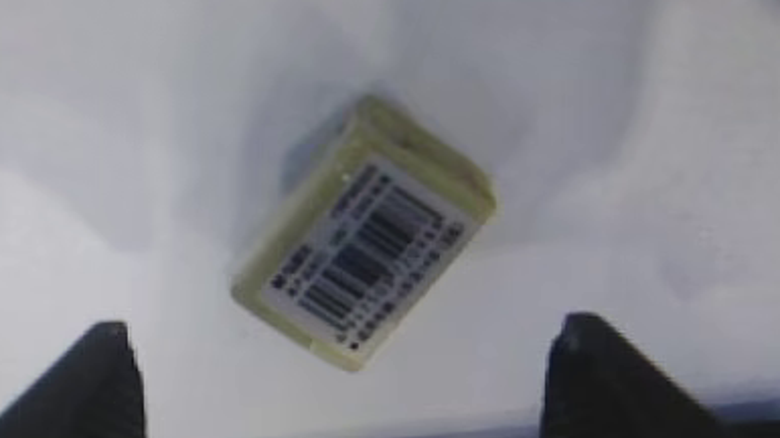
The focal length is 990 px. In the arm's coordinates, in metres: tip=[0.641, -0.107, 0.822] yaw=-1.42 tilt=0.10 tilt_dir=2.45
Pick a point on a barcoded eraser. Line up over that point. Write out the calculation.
Barcoded eraser: at (365, 230)
Where the gripper would land: (342, 283)
Offset right in the picture ≈ 0.003 m
Offset up in the picture ≈ 0.008 m
Picture right, in the arm's axes = (cos(yaw), sin(yaw)) = (cos(-1.42), sin(-1.42)) = (0.150, -0.989)
Picture up, in the arm's axes = (-sin(yaw), cos(yaw)) = (0.989, 0.150)
Move = offset right * picture right + offset up * picture up = 0.003 * (0.150, -0.989) + 0.008 * (0.989, 0.150) = (0.008, -0.002) m
New position = tip + move = (0.641, -0.107) + (0.008, -0.002) = (0.649, -0.109) m
Distance to move = sqrt(0.008^2 + (-0.002)^2) = 0.008 m
Lined up to begin with (within 0.02 m)? 0.008 < 0.02, so yes
